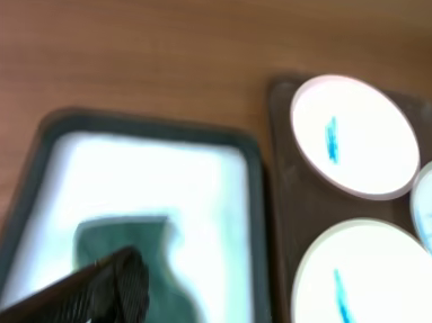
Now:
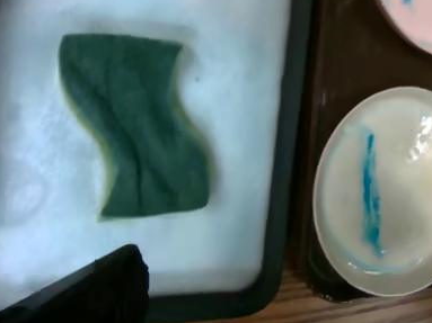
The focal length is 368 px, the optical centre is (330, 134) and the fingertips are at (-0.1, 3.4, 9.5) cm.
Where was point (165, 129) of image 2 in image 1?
[155, 284]
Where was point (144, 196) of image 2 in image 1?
out of view
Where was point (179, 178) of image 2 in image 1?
out of view
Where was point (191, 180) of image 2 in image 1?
out of view
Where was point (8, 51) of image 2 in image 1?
[34, 245]
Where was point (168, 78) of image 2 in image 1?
[157, 244]
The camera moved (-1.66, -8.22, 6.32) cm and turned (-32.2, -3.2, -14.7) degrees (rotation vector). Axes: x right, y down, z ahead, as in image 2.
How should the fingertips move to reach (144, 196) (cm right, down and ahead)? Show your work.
Same point in image 1: out of view, so can't triangulate
Depth by eye: about 23.0 cm
Right of the camera = (x - centre x) * depth / focal length = (144 - 330) * 23.0 / 368 = -11.6 cm
Down from the camera = (y - centre y) * depth / focal length = (196 - 134) * 23.0 / 368 = 3.9 cm
From the fingertips = (right, down, depth) - fingertips = (-11.6, 3.9, 23.0) - (-0.1, 3.4, 9.5) = (-11.5, 0.5, 13.5) cm
Would closing now pinch that exact spot? no
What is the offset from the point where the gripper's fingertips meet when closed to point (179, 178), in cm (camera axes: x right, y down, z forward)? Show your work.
Same point in image 1: out of view, so can't triangulate
Depth by eye: about 24.1 cm
Right of the camera = (x - centre x) * depth / focal length = (179 - 330) * 24.1 / 368 = -9.9 cm
Down from the camera = (y - centre y) * depth / focal length = (178 - 134) * 24.1 / 368 = 2.9 cm
From the fingertips = (right, down, depth) - fingertips = (-9.9, 2.9, 24.1) - (-0.1, 3.4, 9.5) = (-9.8, -0.5, 14.6) cm
Would closing now pinch that exact spot? no
